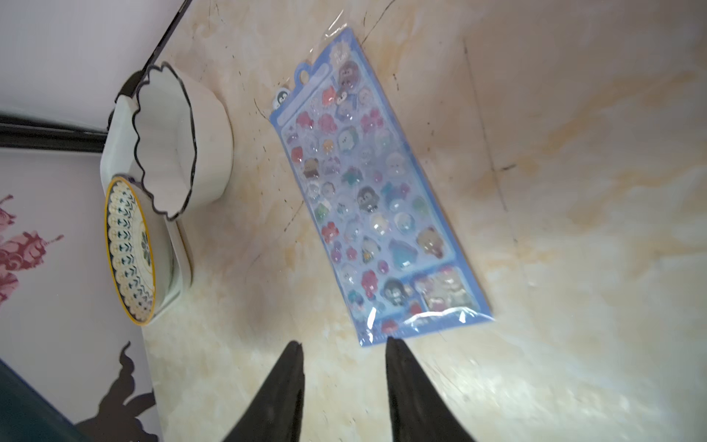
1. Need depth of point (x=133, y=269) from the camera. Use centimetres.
Around 43.0 centimetres
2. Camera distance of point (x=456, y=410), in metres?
Around 0.149 metres
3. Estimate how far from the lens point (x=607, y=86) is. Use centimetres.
Around 10.1 centimetres
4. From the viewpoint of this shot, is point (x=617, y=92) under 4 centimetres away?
No
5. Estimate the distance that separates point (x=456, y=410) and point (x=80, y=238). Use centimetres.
Around 69.7 centimetres
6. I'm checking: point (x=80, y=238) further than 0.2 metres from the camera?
Yes
